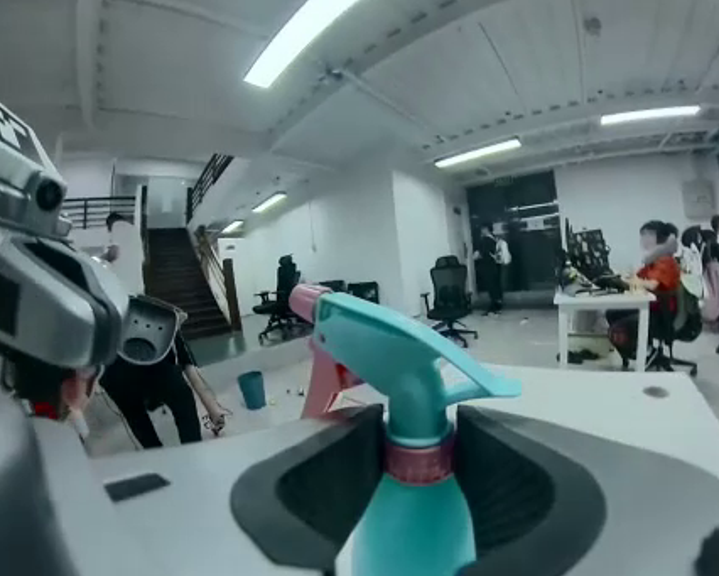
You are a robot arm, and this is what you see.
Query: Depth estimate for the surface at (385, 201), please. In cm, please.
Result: 346.3cm
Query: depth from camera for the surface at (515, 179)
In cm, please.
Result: 402.8cm
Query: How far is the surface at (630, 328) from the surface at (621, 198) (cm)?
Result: 347.6cm
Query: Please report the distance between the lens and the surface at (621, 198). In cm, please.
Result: 269.0cm
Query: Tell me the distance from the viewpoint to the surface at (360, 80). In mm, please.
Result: 1932mm
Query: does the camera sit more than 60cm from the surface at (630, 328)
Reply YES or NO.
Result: YES
